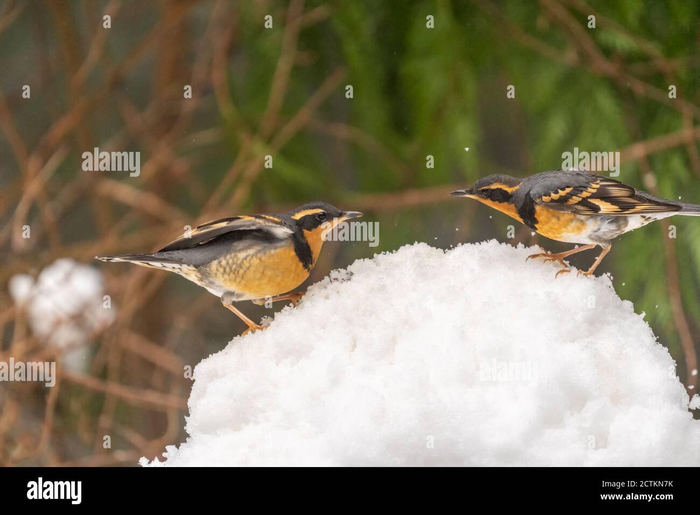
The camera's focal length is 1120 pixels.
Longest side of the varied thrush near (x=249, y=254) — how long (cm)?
Roughly 22.5 centimeters at its longest.
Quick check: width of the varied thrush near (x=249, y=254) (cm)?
About 9.6 centimeters across.
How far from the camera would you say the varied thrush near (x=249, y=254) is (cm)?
94.8 centimeters from the camera.
